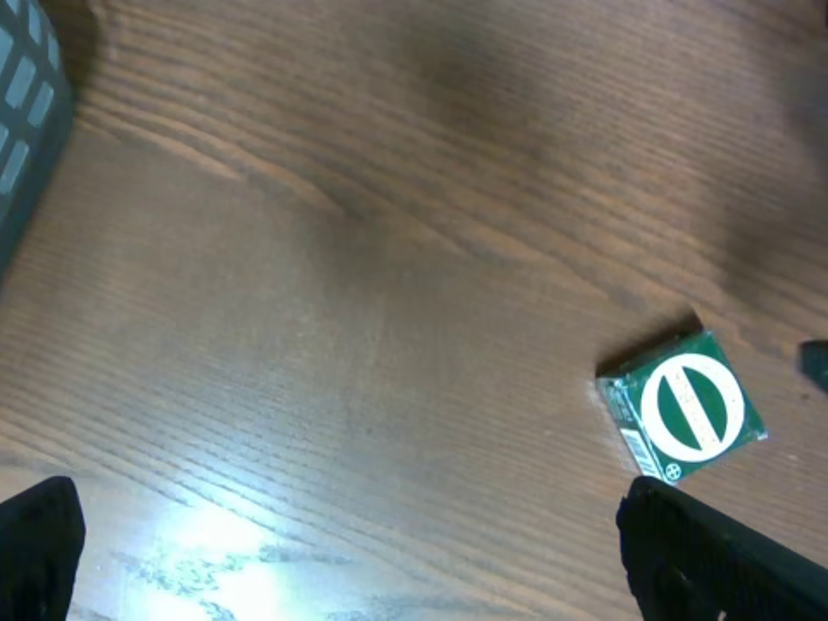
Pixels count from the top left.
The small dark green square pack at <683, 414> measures 6.5 centimeters across.
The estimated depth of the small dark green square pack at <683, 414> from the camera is 29.4 centimeters.
